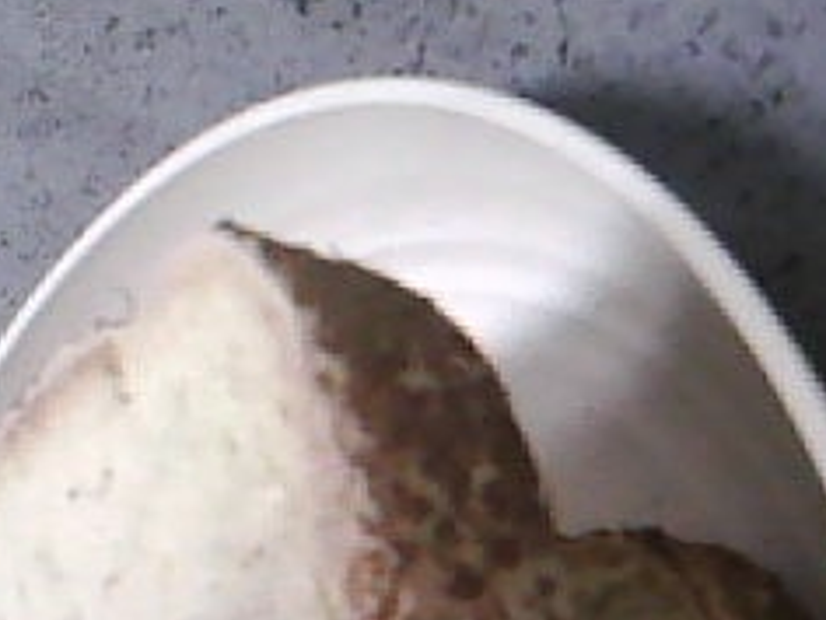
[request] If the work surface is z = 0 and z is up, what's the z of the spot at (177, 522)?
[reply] approximately 0.064 m
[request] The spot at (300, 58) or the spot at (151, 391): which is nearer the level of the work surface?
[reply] the spot at (300, 58)
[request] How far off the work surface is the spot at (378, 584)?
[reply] approximately 0.073 m
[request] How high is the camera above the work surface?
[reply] approximately 0.141 m
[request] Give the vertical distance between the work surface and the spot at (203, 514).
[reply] approximately 0.065 m
